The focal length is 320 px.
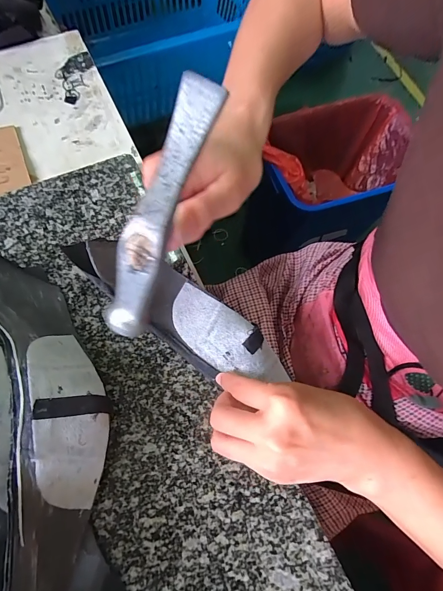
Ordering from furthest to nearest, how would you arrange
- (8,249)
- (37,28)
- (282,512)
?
(37,28), (8,249), (282,512)

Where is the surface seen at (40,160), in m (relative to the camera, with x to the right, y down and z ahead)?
(-0.221, -0.155, 0.400)

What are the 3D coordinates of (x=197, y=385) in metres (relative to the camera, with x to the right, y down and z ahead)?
(-0.024, 0.088, 0.288)

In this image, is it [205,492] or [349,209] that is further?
[349,209]

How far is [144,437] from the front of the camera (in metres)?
0.260

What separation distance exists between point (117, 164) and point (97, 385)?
259 millimetres

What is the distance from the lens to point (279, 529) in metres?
0.243

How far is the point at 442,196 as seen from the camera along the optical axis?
25.5cm

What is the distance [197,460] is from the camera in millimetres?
258

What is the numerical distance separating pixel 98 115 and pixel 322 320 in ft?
1.258

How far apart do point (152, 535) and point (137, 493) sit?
0.115 ft

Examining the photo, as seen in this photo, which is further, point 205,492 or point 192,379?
point 192,379

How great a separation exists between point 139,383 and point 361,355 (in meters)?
0.274

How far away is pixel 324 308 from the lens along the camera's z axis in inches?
17.22

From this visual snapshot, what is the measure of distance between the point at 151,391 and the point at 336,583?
220mm

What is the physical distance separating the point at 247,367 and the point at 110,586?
0.696ft

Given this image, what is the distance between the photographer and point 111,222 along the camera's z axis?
0.352 meters

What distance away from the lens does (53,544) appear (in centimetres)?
18.5

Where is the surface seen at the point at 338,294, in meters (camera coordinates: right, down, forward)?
(0.149, 0.009, 0.450)

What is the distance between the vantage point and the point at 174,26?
103.8cm

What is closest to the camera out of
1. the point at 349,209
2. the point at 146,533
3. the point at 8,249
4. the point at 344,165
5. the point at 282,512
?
the point at 146,533

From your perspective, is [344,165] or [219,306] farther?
[344,165]

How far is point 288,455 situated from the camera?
0.204m
